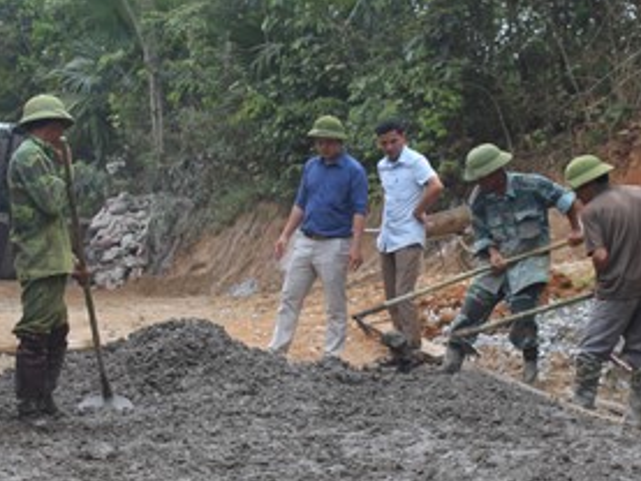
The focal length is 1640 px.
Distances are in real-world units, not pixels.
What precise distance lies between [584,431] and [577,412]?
0.79m

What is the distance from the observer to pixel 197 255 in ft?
75.5

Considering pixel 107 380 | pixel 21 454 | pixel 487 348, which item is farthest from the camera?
pixel 487 348

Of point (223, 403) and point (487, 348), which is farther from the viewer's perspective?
point (487, 348)

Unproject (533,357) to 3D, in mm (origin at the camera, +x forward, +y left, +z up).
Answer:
(10763, -1404, -770)

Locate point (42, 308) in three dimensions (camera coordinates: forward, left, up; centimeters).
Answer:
(877, 147, -36)

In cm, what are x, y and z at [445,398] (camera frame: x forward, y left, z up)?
(952, -73, -92)

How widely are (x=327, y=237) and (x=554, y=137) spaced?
7.35 m

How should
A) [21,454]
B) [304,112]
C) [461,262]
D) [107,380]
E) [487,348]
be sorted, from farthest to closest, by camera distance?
[304,112] → [461,262] → [487,348] → [107,380] → [21,454]

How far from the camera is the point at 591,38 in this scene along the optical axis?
57.8 ft

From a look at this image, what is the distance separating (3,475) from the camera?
7.72 metres

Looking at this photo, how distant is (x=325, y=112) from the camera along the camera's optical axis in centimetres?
2003

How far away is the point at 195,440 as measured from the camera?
849cm

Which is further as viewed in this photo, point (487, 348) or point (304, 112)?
point (304, 112)

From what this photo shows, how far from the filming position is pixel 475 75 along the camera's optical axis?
18.4 metres

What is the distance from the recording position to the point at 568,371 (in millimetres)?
12136

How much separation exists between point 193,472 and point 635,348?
3.11 metres

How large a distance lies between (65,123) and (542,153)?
986 centimetres

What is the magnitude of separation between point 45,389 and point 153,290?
13.9 m

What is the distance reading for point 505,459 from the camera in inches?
307

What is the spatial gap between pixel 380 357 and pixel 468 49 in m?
6.82

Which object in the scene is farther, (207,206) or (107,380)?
(207,206)

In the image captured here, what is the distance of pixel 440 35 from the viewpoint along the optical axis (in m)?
18.2
